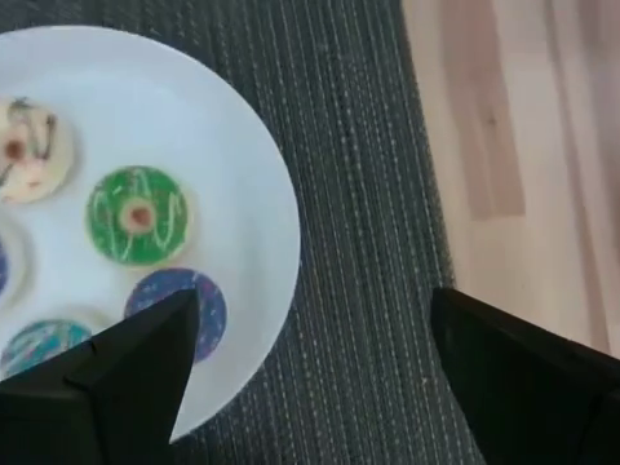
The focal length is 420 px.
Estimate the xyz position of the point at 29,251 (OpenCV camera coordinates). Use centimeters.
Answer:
(-13.3, 0.9, 18.8)

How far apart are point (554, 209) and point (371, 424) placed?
17.1cm

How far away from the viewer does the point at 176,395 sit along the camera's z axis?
0.291 feet

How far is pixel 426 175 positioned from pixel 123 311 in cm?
18.1

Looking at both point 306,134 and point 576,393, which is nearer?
point 576,393

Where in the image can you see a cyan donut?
(45,348)

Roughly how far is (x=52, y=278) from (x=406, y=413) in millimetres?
197

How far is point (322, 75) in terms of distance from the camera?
238 mm

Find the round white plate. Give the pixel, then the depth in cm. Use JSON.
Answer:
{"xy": [239, 168], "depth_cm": 21.4}

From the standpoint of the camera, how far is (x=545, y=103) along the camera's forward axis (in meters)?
0.27

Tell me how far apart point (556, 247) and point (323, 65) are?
17.9 cm

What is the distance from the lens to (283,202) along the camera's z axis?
204 millimetres

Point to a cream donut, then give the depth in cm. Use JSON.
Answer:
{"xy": [12, 147], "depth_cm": 17.6}

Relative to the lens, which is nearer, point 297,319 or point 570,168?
point 297,319

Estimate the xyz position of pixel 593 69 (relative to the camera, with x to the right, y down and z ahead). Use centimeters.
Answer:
(18.3, -10.6, 28.4)

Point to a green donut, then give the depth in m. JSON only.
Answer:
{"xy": [140, 216], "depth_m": 0.186}

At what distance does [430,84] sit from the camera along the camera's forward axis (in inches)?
10.02

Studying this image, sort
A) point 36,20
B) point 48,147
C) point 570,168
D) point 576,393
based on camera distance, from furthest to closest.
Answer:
point 570,168 → point 36,20 → point 48,147 → point 576,393

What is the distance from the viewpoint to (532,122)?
269mm

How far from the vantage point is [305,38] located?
238 millimetres

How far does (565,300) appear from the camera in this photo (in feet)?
0.87
